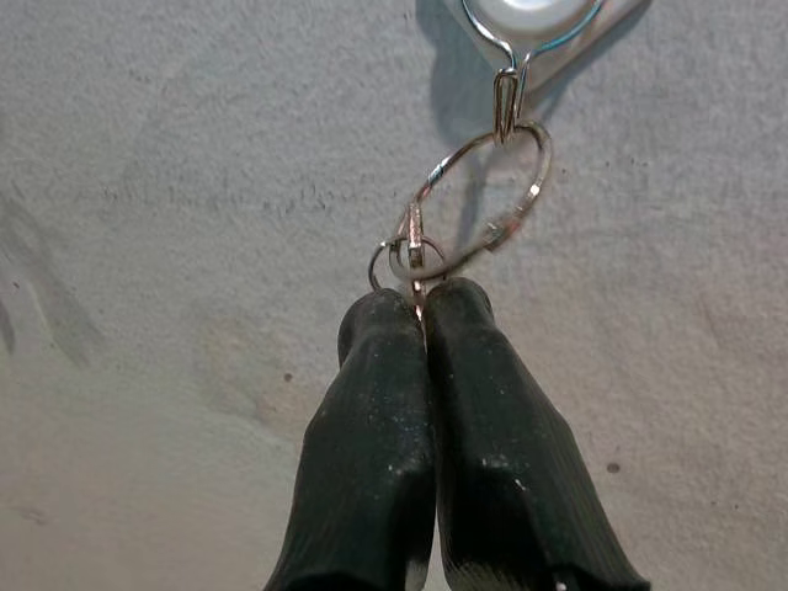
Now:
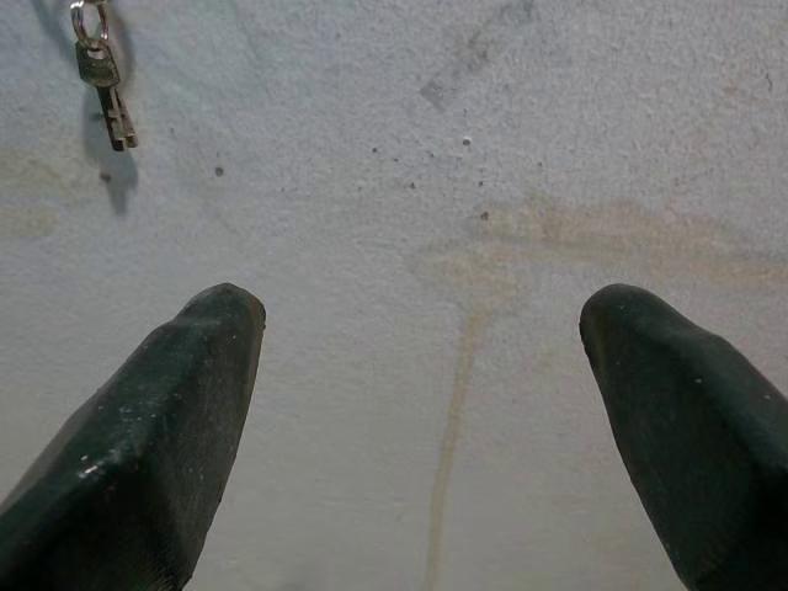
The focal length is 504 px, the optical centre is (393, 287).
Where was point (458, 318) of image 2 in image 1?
out of view
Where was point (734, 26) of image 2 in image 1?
out of view
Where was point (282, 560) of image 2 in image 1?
out of view
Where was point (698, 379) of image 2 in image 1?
on the gripper
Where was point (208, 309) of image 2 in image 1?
on the gripper
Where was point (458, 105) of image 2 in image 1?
out of view
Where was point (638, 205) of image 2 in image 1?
out of view
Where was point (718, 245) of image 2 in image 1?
out of view
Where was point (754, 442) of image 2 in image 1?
on the gripper
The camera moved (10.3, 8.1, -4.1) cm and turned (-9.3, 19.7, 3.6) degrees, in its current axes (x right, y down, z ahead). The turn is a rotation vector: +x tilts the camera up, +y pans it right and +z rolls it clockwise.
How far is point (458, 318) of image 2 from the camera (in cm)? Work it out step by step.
In image 1: out of view, so can't triangulate
Depth by eye: about 23.5 cm
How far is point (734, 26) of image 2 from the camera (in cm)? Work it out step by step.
In image 1: out of view, so can't triangulate
Depth by eye: about 16.6 cm
